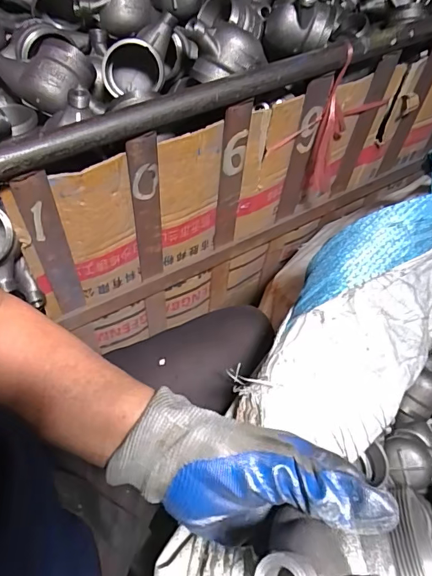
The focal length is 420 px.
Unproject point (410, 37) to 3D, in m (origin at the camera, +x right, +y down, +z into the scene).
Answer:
(0.278, -0.358, 0.582)

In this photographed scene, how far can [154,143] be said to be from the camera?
501 millimetres

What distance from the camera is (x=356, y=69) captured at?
61.6cm

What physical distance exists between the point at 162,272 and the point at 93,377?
1.430ft

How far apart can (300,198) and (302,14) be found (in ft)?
1.073

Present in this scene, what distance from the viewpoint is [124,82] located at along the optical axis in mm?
595

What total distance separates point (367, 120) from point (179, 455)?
0.653 metres

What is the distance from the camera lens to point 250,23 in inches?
22.08

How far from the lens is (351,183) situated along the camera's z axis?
2.787ft

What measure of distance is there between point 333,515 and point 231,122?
1.490ft

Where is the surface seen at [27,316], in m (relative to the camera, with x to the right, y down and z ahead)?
(-0.144, 0.021, 0.317)

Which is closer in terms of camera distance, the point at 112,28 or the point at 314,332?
the point at 314,332

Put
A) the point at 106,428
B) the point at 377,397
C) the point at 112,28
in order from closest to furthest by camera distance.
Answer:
1. the point at 106,428
2. the point at 377,397
3. the point at 112,28

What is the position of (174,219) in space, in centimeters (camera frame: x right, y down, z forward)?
(-6.5, -10.6, 63.8)

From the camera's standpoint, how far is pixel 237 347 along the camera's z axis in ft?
1.727

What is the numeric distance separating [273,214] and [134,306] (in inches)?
12.03

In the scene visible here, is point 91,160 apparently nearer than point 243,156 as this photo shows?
Yes

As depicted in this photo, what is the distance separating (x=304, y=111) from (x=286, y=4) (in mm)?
145

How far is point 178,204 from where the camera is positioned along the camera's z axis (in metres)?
0.616

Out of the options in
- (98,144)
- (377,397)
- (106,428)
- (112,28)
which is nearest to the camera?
(106,428)

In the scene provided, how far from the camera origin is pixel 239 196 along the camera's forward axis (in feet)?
2.227

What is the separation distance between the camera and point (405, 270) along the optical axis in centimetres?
58.3

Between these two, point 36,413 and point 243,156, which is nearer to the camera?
point 36,413
